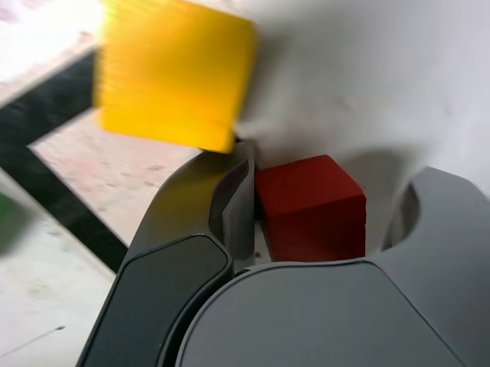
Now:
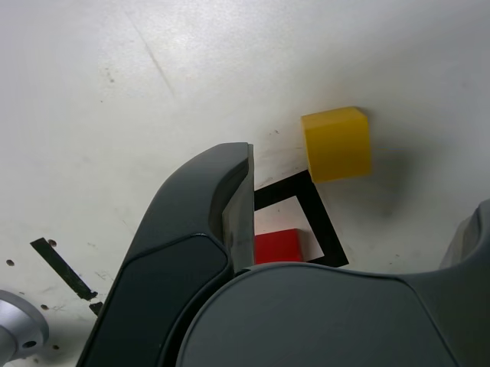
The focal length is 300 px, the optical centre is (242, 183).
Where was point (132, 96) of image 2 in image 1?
out of view
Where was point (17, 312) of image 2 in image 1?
out of view
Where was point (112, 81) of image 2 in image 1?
out of view
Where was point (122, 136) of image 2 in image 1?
out of view
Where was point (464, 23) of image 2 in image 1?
out of view
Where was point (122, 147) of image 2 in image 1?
out of view
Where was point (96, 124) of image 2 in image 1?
out of view
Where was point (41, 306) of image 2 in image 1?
out of view
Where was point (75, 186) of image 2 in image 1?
out of view
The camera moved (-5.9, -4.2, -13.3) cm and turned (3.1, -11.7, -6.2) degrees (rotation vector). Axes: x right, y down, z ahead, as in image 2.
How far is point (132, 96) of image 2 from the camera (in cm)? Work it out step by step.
In image 1: out of view, so can't triangulate
Estimated depth ≈ 23.9 cm
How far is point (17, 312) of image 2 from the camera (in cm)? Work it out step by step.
In image 1: out of view, so can't triangulate
Estimated depth ≈ 33.8 cm
